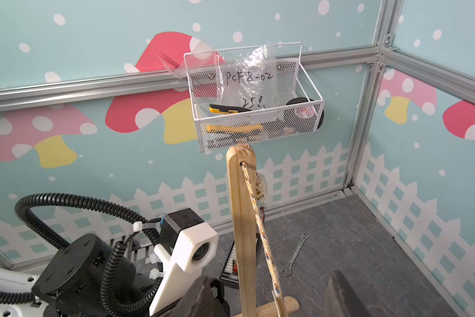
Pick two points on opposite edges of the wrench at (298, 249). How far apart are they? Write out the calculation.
Physical size ≈ 12.6 cm
Endpoints: (284, 275), (307, 234)
Apparent size = sqrt((307 - 284)^2 + (275 - 234)^2) = 47 px
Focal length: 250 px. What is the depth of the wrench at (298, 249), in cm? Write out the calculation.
Depth = focal length * physical size / apparent size = 250 * 12.6 / 47 = 67.0 cm
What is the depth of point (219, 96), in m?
0.488
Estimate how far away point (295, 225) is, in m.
0.724
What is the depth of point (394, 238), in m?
0.704
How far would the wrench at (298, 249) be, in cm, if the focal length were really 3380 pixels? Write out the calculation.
Depth = focal length * physical size / apparent size = 3380 * 12.6 / 47 = 906.1 cm
